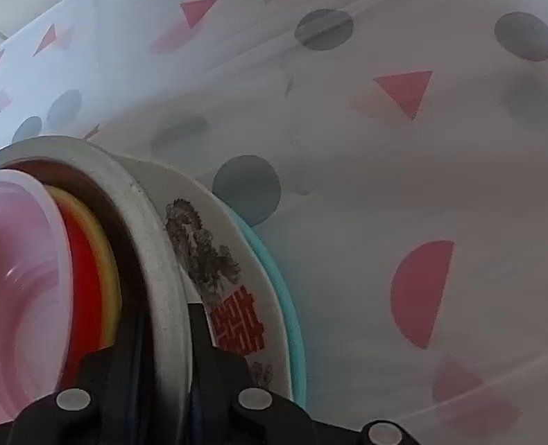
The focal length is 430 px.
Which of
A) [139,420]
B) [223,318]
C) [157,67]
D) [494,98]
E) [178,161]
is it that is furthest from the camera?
[157,67]

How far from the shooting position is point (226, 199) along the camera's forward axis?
18.5 cm

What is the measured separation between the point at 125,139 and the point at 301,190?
0.342 ft

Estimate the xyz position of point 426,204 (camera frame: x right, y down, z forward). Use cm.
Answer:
(6.0, -0.6, 15.8)

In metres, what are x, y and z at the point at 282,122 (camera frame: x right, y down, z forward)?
(0.005, -0.045, 0.190)

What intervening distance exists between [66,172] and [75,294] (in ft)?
0.171

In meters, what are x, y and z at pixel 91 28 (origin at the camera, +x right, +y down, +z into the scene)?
(-0.127, -0.143, 0.267)

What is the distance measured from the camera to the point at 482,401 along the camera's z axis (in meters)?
0.128

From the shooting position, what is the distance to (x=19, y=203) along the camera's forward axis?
13.1 cm

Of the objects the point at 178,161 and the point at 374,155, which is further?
the point at 178,161

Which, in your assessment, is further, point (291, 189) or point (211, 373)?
point (291, 189)

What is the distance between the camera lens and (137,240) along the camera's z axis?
0.356 ft

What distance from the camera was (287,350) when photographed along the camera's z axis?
0.122 m

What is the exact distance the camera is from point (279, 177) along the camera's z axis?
0.181m

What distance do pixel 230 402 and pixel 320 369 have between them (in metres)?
0.077

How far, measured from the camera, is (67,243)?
105 millimetres

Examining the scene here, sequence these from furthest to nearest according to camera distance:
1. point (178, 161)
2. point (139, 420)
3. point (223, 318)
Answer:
point (178, 161), point (223, 318), point (139, 420)

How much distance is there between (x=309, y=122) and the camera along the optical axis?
0.609ft

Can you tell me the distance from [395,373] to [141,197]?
0.105 metres

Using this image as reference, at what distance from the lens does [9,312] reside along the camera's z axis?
155 mm

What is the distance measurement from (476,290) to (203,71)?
170mm

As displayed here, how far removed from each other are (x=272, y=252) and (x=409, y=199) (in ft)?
0.192

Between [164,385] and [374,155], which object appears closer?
[164,385]
